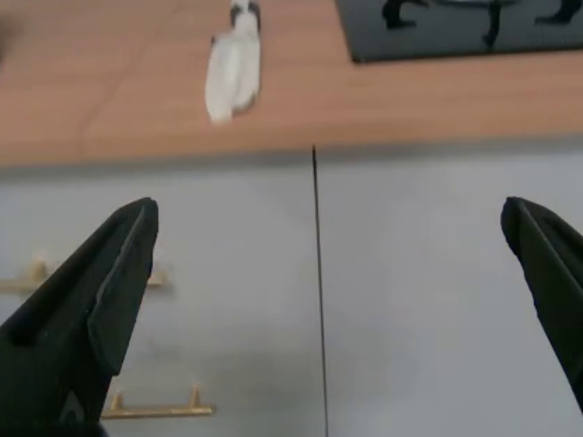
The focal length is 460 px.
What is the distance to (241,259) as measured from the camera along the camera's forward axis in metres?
0.440

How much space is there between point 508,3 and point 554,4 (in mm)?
41

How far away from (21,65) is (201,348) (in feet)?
1.144

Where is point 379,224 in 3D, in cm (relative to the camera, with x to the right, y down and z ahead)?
(7.6, 0.6, 40.0)

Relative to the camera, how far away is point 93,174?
35.6 cm

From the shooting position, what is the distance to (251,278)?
1.505 feet

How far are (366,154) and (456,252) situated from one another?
0.146 metres

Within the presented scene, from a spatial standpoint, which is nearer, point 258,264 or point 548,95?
point 548,95

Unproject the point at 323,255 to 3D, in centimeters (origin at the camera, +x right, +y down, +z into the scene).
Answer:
(2.9, 3.5, 42.8)

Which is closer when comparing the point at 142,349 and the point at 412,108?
the point at 412,108

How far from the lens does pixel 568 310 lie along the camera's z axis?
0.299 ft

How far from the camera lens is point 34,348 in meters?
0.075

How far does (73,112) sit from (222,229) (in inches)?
5.89

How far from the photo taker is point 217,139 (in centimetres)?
31.9

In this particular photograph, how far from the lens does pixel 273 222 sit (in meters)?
0.404

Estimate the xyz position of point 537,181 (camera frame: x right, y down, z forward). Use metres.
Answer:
(0.199, -0.030, 0.365)

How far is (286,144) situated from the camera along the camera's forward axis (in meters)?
0.324

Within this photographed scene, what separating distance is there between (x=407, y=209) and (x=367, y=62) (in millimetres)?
125

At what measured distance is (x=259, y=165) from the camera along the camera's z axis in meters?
0.357

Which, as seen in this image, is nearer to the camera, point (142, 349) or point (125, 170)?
point (125, 170)

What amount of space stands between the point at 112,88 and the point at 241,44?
108 millimetres
